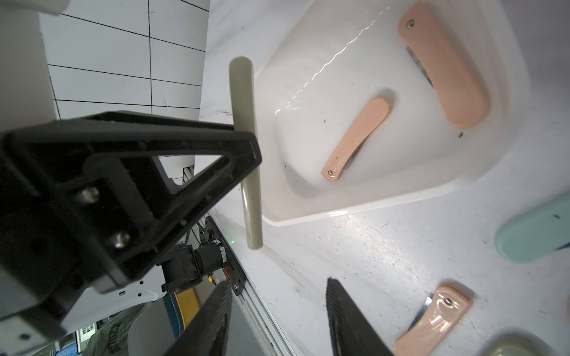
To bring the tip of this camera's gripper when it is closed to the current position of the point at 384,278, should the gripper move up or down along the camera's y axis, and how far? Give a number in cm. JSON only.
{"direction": "down", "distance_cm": 5.1}

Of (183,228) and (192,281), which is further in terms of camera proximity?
(192,281)

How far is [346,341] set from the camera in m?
0.070

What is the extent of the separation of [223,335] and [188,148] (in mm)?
75

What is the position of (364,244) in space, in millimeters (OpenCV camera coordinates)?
(100, 71, 227)

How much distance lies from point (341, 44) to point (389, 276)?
0.769ft

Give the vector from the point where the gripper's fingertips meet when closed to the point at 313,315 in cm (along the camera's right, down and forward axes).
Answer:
(5.6, 14.2, 20.6)

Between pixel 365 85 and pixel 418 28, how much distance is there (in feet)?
0.178

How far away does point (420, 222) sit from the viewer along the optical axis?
18.4 cm

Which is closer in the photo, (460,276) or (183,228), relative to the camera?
(183,228)

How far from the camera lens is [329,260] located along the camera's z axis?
10.49 inches

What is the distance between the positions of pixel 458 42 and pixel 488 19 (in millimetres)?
19

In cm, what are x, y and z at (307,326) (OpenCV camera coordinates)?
(4.9, 21.8, 31.5)

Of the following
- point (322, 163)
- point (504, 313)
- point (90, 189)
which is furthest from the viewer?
point (322, 163)

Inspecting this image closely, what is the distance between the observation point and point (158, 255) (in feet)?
0.300

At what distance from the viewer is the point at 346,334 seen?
69 millimetres

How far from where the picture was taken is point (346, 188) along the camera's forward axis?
23.4 centimetres

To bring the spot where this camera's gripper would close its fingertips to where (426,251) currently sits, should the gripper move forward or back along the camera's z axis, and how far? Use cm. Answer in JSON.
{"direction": "forward", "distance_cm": 8.8}

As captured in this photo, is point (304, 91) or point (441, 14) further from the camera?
point (304, 91)

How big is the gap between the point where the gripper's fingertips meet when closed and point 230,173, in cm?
5.8

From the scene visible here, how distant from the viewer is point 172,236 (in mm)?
93

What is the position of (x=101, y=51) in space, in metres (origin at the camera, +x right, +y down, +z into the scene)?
(-0.359, -0.241, 0.408)

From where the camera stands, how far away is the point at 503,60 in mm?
136

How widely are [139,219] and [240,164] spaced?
0.049m

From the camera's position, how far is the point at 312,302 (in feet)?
0.983

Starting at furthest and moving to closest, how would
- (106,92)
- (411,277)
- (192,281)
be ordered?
(106,92) → (192,281) → (411,277)

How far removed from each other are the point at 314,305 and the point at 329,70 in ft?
0.984
